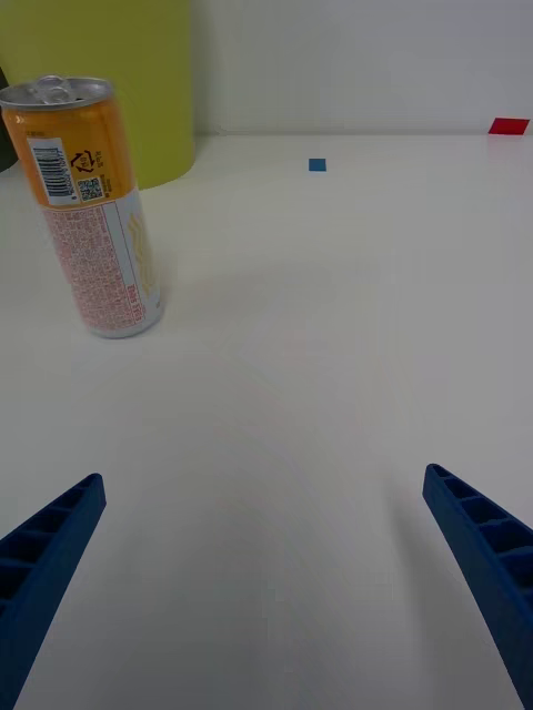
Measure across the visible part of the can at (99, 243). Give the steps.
True span ≈ 14.1 cm
Endpoints: (49, 75), (128, 337)
Span in pixels = √((128 - 49)² + (337 - 75)²) = 274 px
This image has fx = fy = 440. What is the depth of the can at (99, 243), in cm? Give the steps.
Distance = focal length · true span / span in pixels = 440 · 14.1 / 274 = 22.6 cm
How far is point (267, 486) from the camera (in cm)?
20.0
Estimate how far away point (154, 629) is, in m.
0.16
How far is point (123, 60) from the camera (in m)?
0.36
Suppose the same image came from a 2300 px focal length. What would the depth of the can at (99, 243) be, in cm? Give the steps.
Distance = focal length · true span / span in pixels = 2300 · 14.1 / 274 = 118.4 cm
